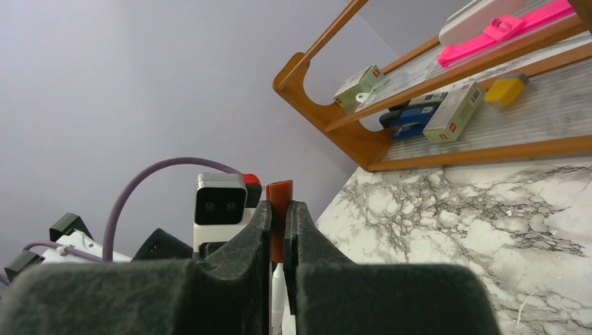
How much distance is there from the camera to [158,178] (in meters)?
0.728

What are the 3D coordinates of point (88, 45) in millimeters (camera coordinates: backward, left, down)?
(-671, 471, -278)

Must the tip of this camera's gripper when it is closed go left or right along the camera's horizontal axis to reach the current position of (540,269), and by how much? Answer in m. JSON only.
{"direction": "right", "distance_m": 0.240}

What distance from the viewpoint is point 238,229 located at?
266 millimetres

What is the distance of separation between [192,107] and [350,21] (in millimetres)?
475

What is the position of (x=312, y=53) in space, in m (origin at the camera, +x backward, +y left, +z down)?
(-0.456, -0.021, -0.175)

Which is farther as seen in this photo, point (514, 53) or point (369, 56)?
point (369, 56)

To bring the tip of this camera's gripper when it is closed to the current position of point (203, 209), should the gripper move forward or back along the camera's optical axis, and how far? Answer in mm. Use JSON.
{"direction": "forward", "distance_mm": 101}

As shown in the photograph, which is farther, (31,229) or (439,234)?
(31,229)

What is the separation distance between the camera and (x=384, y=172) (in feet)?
2.191

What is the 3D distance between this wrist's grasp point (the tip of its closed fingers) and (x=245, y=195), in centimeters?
11.8

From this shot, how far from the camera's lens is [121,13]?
0.680 meters

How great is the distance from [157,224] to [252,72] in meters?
0.441

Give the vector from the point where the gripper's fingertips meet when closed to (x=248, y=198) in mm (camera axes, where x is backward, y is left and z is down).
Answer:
(-127, 38, 8)

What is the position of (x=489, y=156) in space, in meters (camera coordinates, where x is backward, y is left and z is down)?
(-0.408, -0.259, -0.018)

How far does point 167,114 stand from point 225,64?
0.186 meters

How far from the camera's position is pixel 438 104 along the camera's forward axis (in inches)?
22.43

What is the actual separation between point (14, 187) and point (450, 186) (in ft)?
2.910

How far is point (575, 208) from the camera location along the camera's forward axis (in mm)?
299

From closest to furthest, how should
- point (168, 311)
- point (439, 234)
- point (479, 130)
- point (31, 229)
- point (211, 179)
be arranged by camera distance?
point (168, 311) < point (211, 179) < point (439, 234) < point (479, 130) < point (31, 229)

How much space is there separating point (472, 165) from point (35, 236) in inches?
35.62

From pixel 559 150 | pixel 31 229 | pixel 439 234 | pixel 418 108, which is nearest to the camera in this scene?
pixel 559 150

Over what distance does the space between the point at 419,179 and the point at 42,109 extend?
0.807m

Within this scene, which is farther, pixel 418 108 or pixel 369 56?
pixel 369 56

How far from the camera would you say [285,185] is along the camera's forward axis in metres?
0.141

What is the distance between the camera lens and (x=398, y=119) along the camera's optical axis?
0.645 meters

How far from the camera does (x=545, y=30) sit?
254 millimetres
